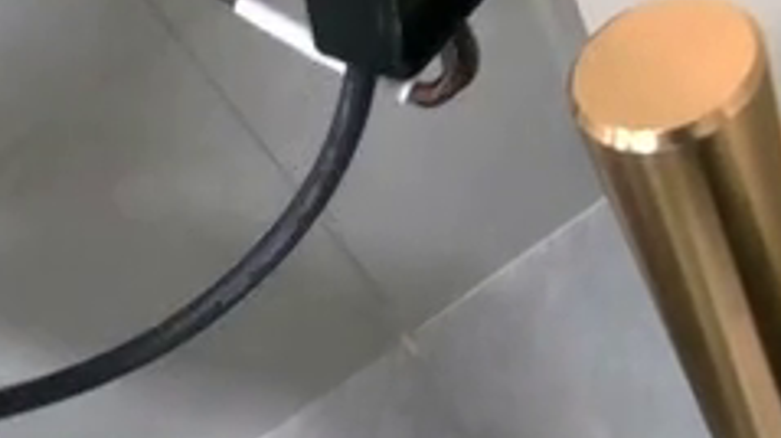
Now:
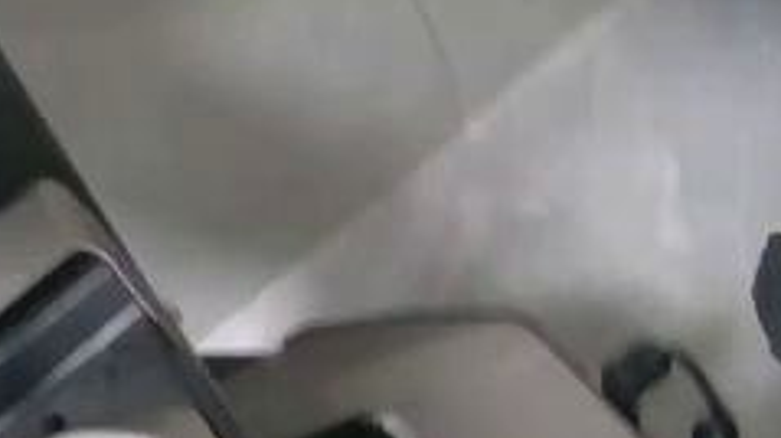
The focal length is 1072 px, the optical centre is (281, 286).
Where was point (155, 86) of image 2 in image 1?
[165, 240]
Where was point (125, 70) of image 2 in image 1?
[133, 224]
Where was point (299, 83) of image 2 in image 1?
[324, 244]
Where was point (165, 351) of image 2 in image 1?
out of view
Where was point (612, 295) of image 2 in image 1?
out of view
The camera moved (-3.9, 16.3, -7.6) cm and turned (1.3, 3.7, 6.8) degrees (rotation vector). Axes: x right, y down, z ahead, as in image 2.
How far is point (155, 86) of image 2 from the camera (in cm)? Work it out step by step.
Match in image 1: (165, 240)
Lens distortion: small
Corrected for the turn = (165, 240) rotated by (-1.3, -3.7, -6.8) degrees = (91, 282)
Disparity in y = 282 - 86 = 196 px
Pixels from centre = 282 - 286 = -4 px
Depth = (focal length * move down - pixels from centre * move ahead) / disparity = (1072 * 16.3 - (-4) * (-7.6)) / 196 = (17473.6 - 30.4) / 196 = 17443.2 / 196 = 89.0 cm
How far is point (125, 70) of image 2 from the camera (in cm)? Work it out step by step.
Match in image 1: (133, 224)
Lens distortion: small
Corrected for the turn = (133, 224) rotated by (-1.3, -3.7, -6.8) degrees = (57, 270)
Disparity in y = 270 - 70 = 200 px
Pixels from centre = 270 - 286 = -16 px
Depth = (focal length * move down - pixels from centre * move ahead) / disparity = (1072 * 16.3 - (-16) * (-7.6)) / 200 = (17473.6 - 121.6) / 200 = 17352 / 200 = 86.8 cm
